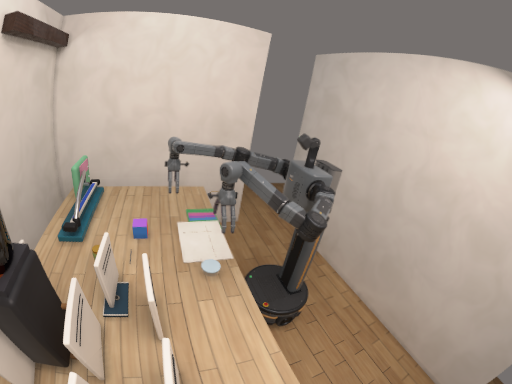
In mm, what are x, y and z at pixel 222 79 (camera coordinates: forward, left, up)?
(2242, 372, 1249)

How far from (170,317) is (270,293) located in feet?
3.425

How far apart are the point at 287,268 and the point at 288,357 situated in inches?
30.39

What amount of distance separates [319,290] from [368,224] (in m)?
0.877

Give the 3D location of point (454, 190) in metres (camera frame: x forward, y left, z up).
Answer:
(1.252, -1.547, 0.012)

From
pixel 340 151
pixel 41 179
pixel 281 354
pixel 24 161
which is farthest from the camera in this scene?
pixel 340 151

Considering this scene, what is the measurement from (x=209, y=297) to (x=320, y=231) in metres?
0.666

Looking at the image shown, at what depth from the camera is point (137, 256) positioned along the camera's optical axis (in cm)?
119.5

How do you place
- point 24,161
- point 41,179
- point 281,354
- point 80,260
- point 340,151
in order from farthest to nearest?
point 340,151, point 41,179, point 24,161, point 80,260, point 281,354

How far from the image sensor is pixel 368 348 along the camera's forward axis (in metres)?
1.509

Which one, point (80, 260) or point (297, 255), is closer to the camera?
point (80, 260)

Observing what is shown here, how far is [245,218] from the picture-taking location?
10.843 feet

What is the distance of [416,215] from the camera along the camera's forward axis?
1.585 meters

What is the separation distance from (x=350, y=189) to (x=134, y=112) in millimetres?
2510

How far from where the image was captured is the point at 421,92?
1443mm

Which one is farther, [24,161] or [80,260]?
[24,161]

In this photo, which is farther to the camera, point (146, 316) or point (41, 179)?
point (41, 179)

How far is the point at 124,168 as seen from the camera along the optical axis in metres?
2.250

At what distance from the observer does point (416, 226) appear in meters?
1.579

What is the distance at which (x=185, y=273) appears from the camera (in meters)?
1.176

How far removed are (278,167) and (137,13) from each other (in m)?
2.160

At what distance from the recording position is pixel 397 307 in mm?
1654

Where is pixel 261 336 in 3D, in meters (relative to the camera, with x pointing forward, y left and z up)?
(0.895, -0.026, -0.678)
